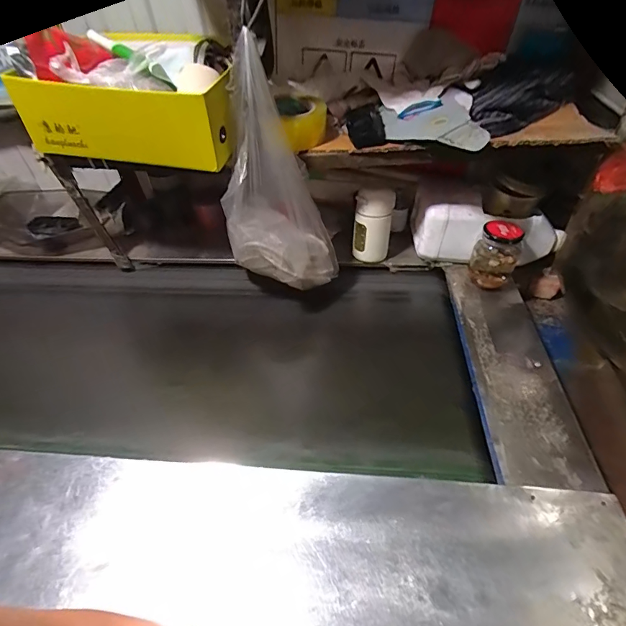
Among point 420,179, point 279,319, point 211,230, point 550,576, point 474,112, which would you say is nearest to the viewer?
point 550,576

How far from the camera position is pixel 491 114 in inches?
26.92

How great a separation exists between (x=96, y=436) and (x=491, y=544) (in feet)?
1.82

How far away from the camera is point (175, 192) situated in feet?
3.30

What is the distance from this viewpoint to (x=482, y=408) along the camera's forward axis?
24.70 inches

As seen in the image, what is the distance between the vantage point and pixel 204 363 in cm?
85.9

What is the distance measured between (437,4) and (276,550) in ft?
3.07

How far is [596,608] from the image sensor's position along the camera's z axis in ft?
1.41

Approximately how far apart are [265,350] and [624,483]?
24.50 inches

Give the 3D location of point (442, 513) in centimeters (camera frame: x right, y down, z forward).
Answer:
(15.7, 24.3, 50.4)

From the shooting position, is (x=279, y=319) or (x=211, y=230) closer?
(x=279, y=319)

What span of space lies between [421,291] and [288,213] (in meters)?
0.35

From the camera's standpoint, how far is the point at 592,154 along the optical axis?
2.672ft

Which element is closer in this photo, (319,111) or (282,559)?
(282,559)

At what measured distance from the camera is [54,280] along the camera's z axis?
909 millimetres

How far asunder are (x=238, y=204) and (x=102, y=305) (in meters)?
0.41

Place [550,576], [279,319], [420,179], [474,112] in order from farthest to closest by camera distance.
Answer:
[420,179]
[279,319]
[474,112]
[550,576]

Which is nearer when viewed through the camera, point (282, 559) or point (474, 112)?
point (282, 559)

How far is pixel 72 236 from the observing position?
942 millimetres

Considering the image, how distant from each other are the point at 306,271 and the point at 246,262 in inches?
4.39

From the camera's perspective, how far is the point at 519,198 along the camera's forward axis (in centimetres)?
82.2

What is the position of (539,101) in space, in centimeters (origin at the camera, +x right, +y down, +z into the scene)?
(39.2, -36.6, 72.0)

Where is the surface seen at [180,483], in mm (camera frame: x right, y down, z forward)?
(-170, 220, 534)
